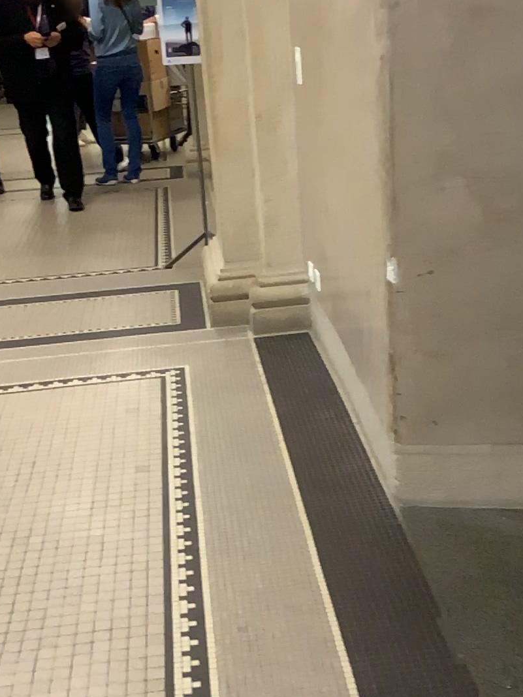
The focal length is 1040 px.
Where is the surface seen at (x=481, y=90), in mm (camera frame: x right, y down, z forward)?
(560, -657, 2642)

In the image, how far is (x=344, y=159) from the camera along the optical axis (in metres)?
3.27

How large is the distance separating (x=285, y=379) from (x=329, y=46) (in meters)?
1.30

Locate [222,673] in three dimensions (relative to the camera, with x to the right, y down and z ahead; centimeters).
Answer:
(-9, 74, 239)

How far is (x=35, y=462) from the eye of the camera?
140 inches

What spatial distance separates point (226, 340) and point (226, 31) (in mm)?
1360

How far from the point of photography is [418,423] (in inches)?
118

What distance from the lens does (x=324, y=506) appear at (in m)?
3.09

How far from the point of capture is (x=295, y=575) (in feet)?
9.08

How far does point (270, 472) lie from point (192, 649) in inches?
36.5

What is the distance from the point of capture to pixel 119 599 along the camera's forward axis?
271 cm

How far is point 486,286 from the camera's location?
9.23 feet

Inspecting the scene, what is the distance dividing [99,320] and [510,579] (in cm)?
283

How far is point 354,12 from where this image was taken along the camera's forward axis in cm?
285

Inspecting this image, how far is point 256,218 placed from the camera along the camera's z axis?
15.5ft

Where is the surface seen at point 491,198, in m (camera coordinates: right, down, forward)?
(0.60, -0.39, 2.73)
